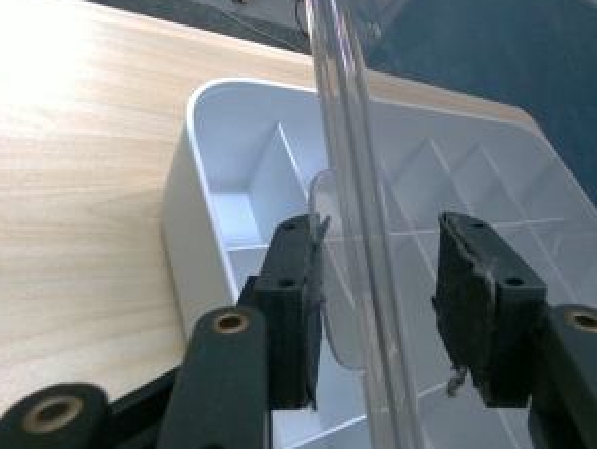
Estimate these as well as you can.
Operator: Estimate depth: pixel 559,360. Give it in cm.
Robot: 6.0 cm
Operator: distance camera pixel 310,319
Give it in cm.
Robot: 8.1 cm
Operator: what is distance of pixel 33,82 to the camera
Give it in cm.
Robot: 25.7 cm
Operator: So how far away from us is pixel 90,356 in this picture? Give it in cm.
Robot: 19.8 cm
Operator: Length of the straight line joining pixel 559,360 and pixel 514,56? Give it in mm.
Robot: 171 mm
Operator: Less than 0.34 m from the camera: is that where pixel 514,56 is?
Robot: yes
